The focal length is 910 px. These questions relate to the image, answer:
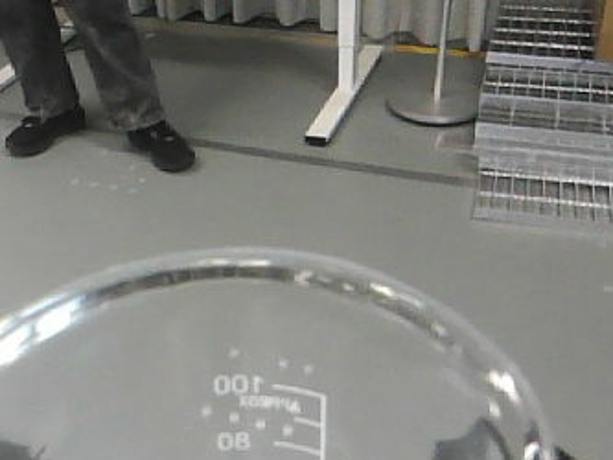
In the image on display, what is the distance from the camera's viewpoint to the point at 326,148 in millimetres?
2384

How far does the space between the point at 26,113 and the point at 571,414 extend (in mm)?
1730

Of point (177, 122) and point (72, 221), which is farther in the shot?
point (177, 122)

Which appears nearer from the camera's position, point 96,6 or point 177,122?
point 96,6

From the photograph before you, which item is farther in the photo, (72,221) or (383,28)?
(383,28)

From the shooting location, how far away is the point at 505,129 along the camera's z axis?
2.17 metres

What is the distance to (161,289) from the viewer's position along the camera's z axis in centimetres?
12.7

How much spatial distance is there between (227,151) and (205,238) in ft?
1.42

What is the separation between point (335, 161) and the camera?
232.5cm

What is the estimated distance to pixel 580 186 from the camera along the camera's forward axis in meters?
2.18

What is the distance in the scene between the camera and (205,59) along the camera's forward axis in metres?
2.90

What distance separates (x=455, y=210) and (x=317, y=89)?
751 millimetres

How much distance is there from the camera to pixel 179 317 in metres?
0.13

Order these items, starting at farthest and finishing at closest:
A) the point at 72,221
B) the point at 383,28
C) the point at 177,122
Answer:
1. the point at 383,28
2. the point at 177,122
3. the point at 72,221

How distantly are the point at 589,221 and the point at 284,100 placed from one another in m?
0.96

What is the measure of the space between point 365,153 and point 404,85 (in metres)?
0.42

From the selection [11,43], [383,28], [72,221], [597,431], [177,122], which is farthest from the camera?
[383,28]

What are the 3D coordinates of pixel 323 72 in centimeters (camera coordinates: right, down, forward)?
(4.8, -47.9, 279.9)

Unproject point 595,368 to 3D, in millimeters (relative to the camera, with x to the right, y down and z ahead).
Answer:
(509, 247, 1655)

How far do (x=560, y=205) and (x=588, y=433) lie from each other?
724mm

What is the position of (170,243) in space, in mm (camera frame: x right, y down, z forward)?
(-297, 30, 1963)

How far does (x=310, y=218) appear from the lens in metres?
2.09

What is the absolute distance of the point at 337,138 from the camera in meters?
2.43
